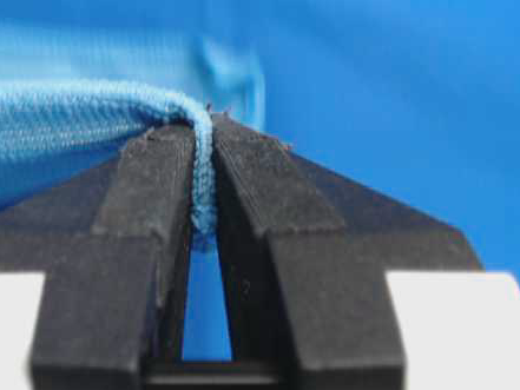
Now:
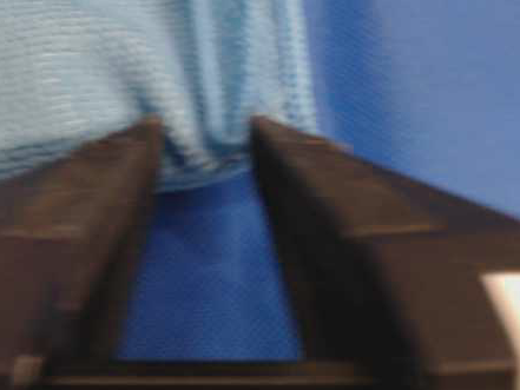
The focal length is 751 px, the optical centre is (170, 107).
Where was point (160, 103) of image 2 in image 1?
out of view
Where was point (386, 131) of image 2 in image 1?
out of view
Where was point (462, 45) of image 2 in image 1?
out of view
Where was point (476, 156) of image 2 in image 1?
out of view
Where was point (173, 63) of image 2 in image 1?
out of view
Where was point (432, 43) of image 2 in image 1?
out of view
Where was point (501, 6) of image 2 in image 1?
out of view
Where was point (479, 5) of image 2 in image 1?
out of view
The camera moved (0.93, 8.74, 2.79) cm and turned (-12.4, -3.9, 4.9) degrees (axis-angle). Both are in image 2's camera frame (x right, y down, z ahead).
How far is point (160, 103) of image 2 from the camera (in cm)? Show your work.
In image 1: out of view, so can't triangulate
Depth by eye ≈ 17.0 cm
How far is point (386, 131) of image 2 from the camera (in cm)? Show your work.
In image 1: out of view, so can't triangulate
Depth by eye ≈ 17.7 cm
